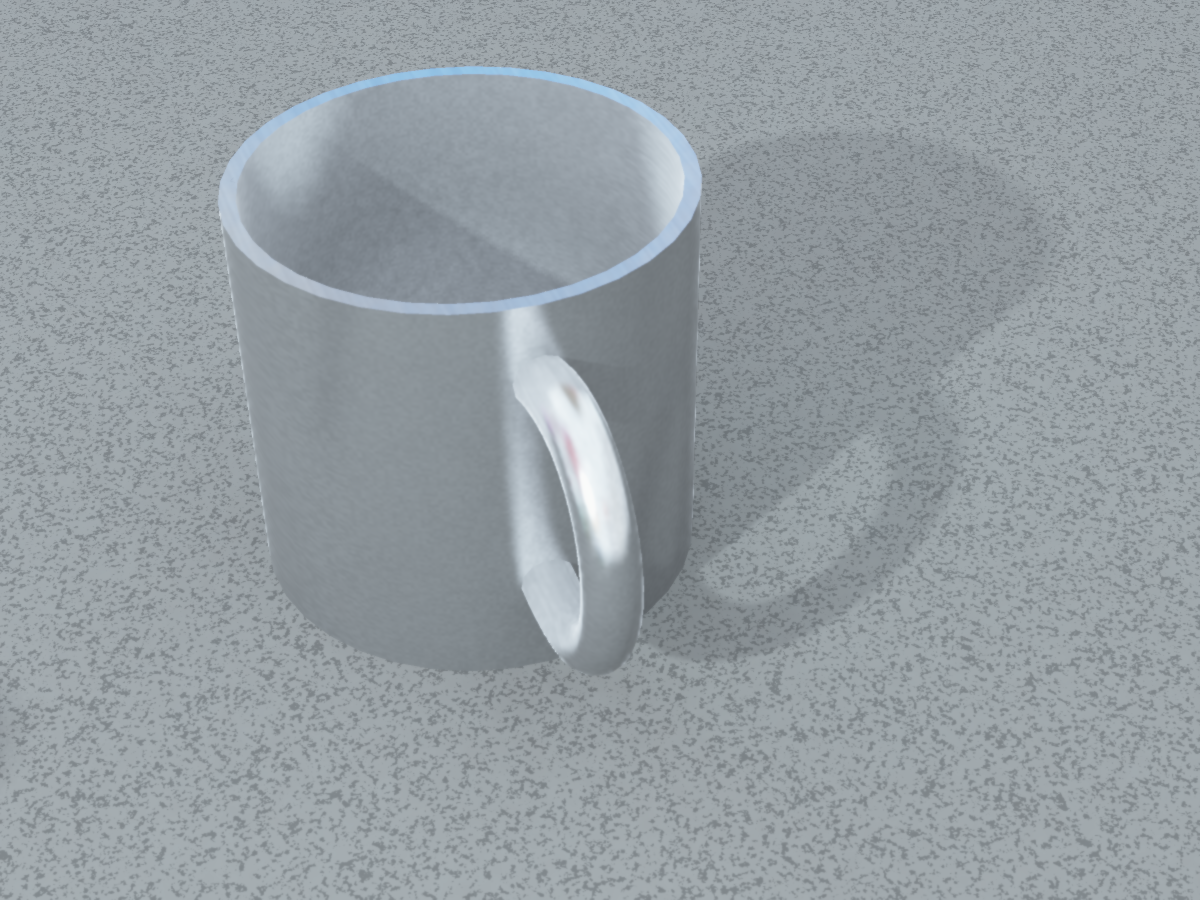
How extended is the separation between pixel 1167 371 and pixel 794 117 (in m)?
0.135

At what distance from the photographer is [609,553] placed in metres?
0.306

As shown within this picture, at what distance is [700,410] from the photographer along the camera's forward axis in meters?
0.424

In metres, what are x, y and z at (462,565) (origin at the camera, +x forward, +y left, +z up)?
(0.347, 0.024, -0.020)

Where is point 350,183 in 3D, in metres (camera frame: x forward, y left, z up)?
(0.383, 0.048, 0.051)

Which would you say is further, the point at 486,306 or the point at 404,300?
the point at 404,300

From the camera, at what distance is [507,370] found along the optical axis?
32.3 cm

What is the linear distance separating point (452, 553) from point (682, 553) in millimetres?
55

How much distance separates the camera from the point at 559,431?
1.013ft

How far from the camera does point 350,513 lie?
1.136ft

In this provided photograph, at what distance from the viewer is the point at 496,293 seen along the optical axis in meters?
0.409

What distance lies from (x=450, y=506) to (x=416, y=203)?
0.080 m

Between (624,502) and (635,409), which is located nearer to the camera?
(624,502)

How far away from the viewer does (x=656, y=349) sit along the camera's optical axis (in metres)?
0.340

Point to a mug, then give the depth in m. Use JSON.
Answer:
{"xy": [457, 396], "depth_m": 0.325}

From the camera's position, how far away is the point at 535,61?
55.0 cm

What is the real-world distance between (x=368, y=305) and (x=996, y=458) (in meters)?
0.153
